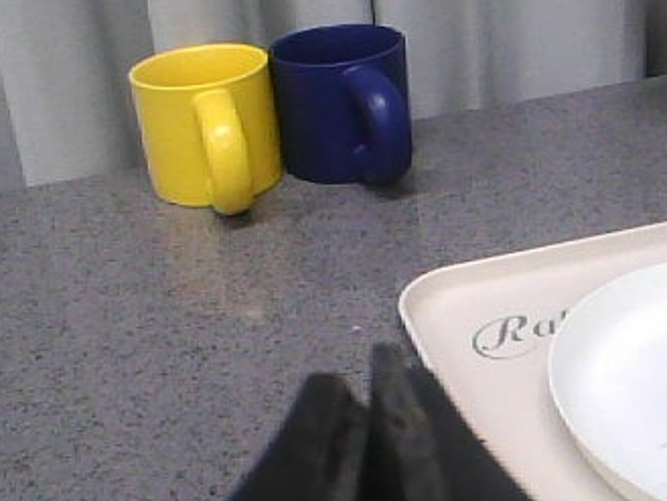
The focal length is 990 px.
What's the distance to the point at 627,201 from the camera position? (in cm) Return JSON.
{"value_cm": 56.7}
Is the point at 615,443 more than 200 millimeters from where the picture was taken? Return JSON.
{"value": true}
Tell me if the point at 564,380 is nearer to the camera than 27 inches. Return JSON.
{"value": true}
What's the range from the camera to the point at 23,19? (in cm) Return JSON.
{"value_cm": 64.6}
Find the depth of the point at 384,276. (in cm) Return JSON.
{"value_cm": 52.9}
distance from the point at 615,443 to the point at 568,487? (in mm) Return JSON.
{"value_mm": 30}
